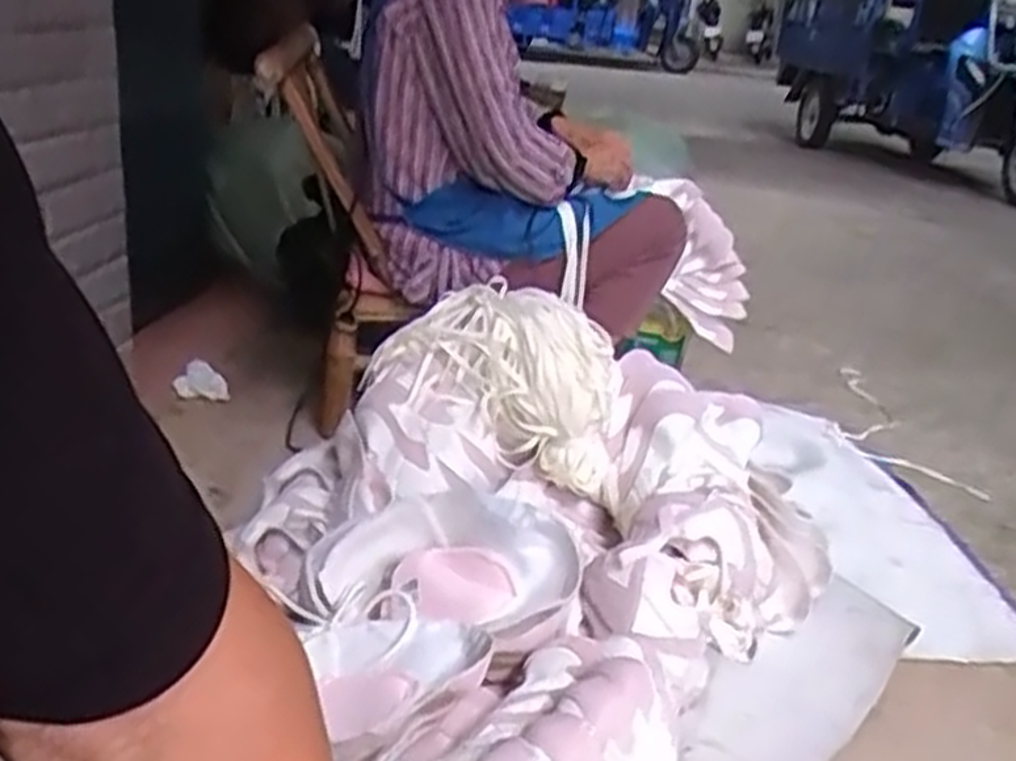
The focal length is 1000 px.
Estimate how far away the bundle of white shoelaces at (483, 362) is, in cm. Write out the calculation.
Endpoints: (364, 374), (614, 470)
Actual size ~ 33.5 cm
Apparent size = sqrt((614 - 364)**2 + (470 - 374)**2) = 268 px
Distance from the camera = focal length * actual size / apparent size = 1000 * 33.5 / 268 = 125.0 cm
